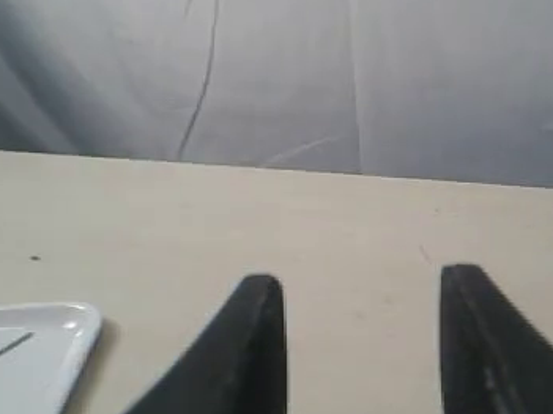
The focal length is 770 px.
please estimate depth for the spot at (169,48)
Answer in inches. Just the number. 37.1
please estimate depth for the spot at (256,189)
Answer in inches. Just the number. 28.5
please estimate depth for the spot at (240,114)
Answer in inches. Just the number. 37.2
please estimate depth for the spot at (148,403)
Answer in inches. Just the number. 3.4
please estimate depth for the spot at (371,384)
Answer in inches. Just the number. 18.3
please estimate depth for the spot at (22,260)
Answer in inches. Just the number. 25.1
Camera-to-spot at (319,24) range (inches)? Just the number. 33.3
